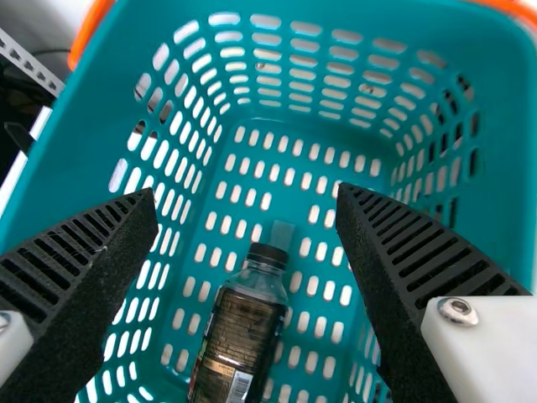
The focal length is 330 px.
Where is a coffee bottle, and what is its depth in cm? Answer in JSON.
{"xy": [241, 332], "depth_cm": 27.7}
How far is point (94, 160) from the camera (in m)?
0.212
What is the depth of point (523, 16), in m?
0.193
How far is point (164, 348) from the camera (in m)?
0.346
